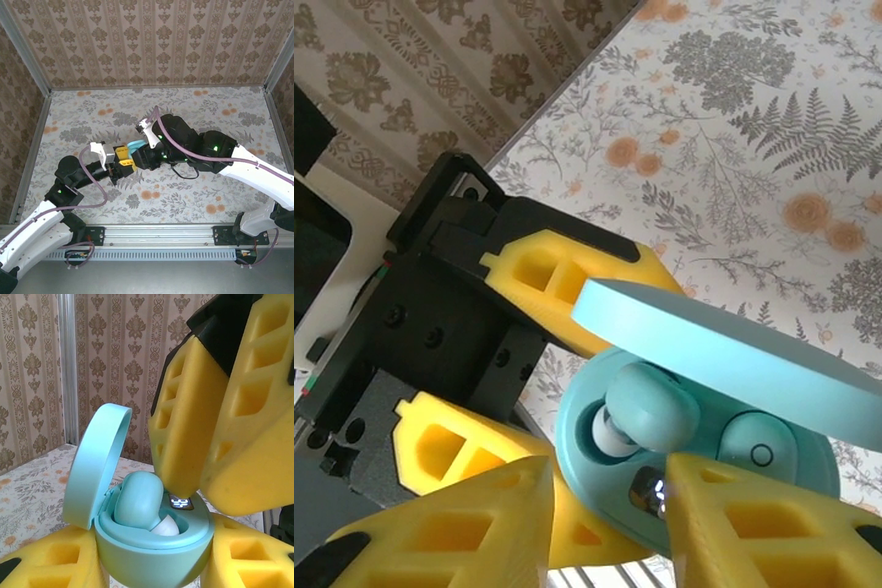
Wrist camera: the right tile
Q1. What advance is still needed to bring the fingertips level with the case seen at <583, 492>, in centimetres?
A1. 0.5 cm.

